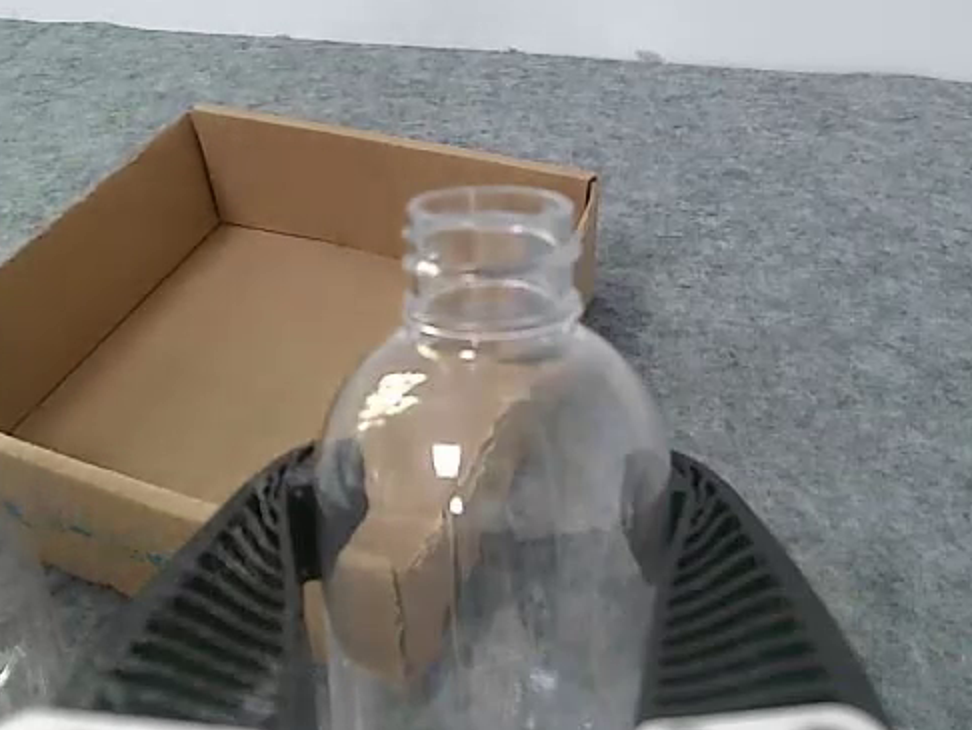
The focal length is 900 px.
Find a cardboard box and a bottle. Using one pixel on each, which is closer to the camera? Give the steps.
Cardboard box: pixel (169, 339), depth ≈ 30.7 cm
Bottle: pixel (495, 453), depth ≈ 10.1 cm
Compare the depths: 10.1 < 30.7
Answer: bottle
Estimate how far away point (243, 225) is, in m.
0.35
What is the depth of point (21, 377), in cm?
27.4
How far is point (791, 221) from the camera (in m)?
0.35
